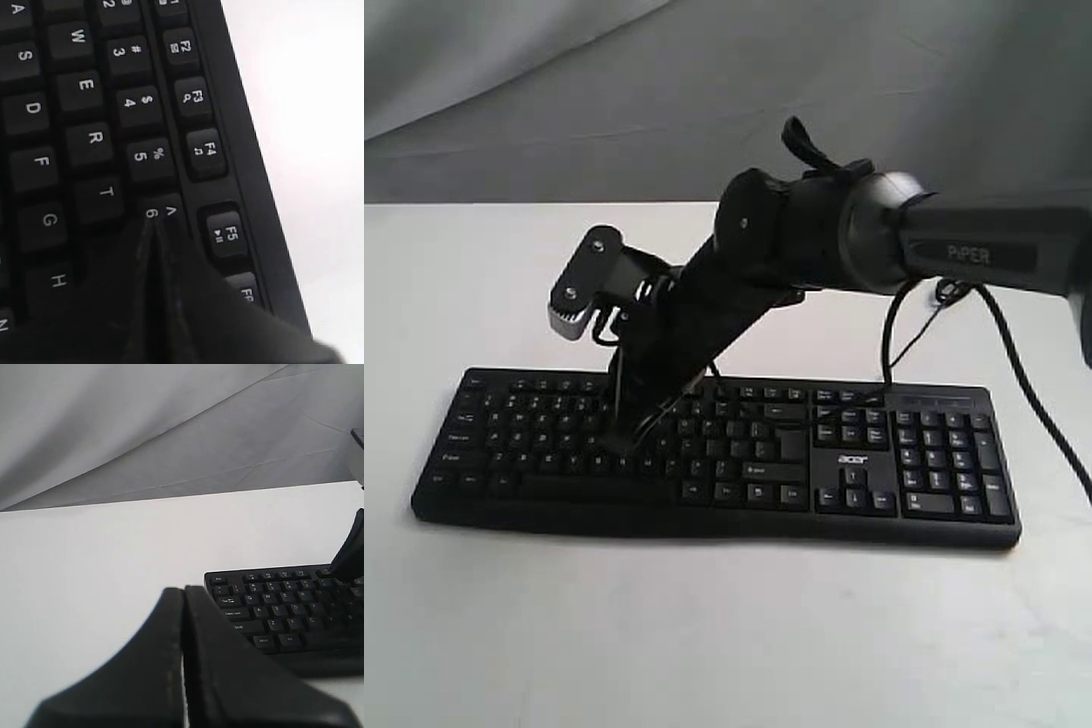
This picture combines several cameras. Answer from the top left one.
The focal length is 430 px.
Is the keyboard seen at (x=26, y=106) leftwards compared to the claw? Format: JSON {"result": true}
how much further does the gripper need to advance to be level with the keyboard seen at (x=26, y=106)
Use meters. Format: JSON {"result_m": 0.041}
